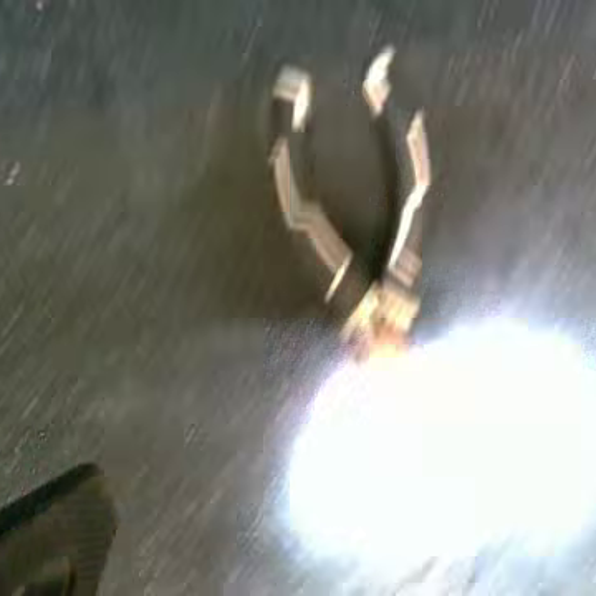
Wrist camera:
**I'd like the distance from the camera to the pliers at x=404, y=237. I need it in mm. Number only.**
214

**How far sideways must you move the gripper to be aligned with the pliers at x=404, y=237? I need it in mm.**
10 to the right

